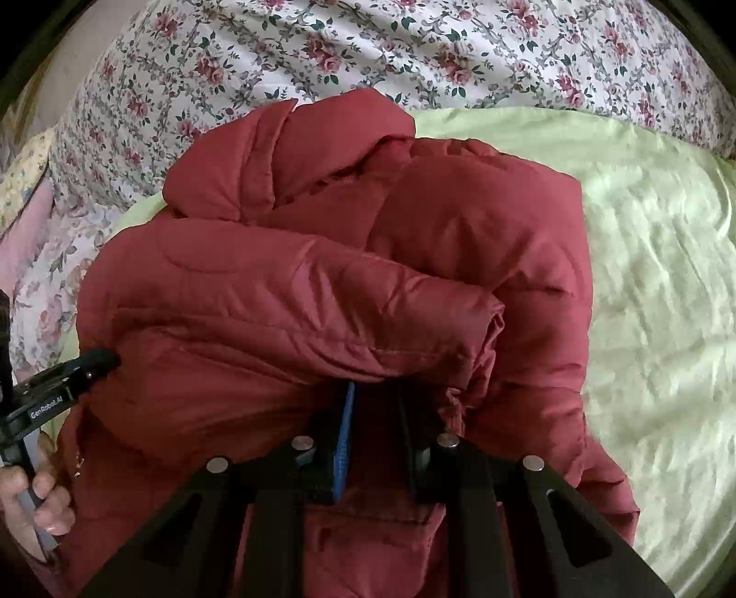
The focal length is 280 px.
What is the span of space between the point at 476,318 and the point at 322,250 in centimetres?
6.2

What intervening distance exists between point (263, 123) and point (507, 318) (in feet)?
0.843

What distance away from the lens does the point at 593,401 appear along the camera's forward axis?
104 millimetres

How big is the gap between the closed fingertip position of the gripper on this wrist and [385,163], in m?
0.155

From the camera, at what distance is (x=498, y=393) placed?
92 millimetres

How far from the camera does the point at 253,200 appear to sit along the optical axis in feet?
0.676

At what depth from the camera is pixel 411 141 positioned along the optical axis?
0.192 m

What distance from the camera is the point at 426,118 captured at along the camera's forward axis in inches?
9.93

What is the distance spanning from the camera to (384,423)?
0.098 m

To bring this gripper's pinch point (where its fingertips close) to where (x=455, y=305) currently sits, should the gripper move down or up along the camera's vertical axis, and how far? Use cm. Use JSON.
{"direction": "up", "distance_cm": 4.0}

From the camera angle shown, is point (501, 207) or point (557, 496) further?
point (501, 207)

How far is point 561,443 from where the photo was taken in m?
0.074

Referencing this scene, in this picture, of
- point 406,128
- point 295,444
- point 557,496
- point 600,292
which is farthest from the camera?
point 406,128

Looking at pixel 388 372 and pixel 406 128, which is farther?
pixel 406 128

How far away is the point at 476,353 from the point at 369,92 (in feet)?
0.740

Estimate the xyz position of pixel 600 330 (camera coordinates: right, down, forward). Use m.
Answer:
(0.126, 0.009, 0.119)

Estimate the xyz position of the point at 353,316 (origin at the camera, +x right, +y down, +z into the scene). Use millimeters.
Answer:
(-7, 0, 99)

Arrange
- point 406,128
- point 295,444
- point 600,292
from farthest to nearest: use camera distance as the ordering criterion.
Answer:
point 406,128 > point 600,292 > point 295,444

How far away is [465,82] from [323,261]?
11.71 inches

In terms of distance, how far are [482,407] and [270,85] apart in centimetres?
37.5

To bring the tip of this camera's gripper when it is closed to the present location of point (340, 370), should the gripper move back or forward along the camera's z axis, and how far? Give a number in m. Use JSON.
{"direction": "back", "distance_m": 0.026}

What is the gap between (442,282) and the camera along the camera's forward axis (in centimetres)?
9.5

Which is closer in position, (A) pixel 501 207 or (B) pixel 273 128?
(A) pixel 501 207

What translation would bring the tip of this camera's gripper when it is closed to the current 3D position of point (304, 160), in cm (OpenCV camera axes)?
(-5.3, -15.3, 5.8)

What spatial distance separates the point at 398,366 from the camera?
0.097m

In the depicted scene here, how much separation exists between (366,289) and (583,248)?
0.313ft

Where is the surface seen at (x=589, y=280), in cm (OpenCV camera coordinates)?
(9.0, -1.4, 9.3)
